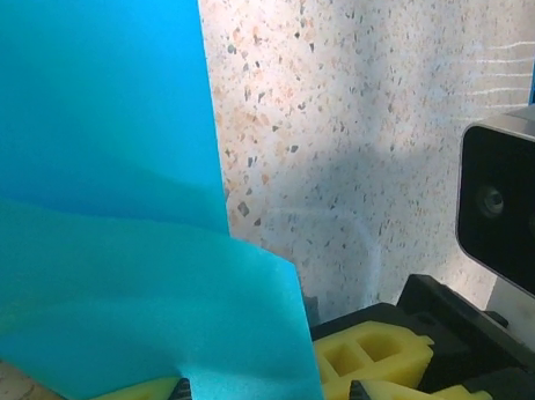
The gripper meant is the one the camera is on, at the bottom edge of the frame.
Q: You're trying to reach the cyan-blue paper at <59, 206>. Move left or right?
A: left
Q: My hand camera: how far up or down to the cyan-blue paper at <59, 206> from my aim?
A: up by 0.043 m
